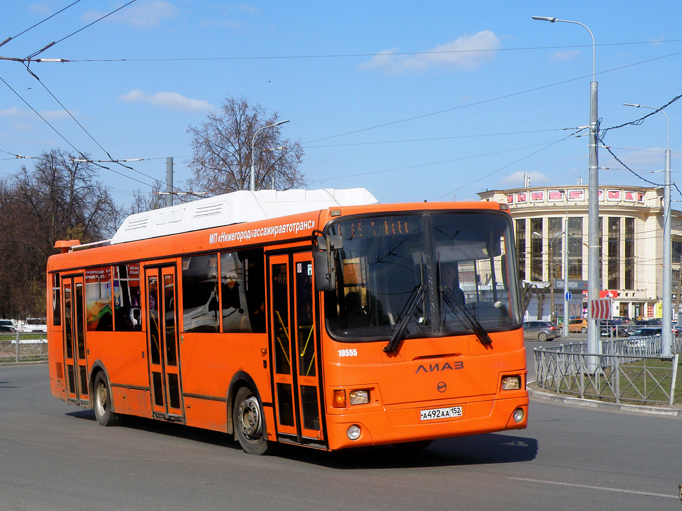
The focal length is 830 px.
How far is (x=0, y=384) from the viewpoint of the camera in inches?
898

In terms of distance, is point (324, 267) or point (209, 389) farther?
point (209, 389)

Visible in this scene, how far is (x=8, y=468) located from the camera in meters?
9.12

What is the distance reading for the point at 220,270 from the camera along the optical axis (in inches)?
421

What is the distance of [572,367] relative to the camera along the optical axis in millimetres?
18607

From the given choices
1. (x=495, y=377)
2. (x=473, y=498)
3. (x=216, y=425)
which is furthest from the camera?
(x=216, y=425)

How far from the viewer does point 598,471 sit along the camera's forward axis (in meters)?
8.57

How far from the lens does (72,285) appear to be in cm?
1501

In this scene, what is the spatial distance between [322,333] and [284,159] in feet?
118

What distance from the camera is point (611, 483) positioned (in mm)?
7885

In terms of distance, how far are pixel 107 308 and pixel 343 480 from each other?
22.4ft

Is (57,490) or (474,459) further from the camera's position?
(474,459)

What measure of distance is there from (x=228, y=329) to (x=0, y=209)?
54.8m

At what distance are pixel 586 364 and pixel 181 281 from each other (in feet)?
34.6

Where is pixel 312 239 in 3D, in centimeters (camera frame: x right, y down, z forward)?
(-30, -17, 882)

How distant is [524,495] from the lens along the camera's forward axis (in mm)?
7282

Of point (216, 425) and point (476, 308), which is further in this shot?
point (216, 425)

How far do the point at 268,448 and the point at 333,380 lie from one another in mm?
2097

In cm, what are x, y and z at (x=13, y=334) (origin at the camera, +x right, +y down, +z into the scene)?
(-1415, 343, 3568)

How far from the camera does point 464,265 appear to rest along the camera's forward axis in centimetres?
892

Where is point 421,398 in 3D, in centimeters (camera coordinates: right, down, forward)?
(83, 148, 858)

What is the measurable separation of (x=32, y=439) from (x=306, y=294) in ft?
17.5

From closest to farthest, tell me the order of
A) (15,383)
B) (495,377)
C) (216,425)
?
(495,377) < (216,425) < (15,383)
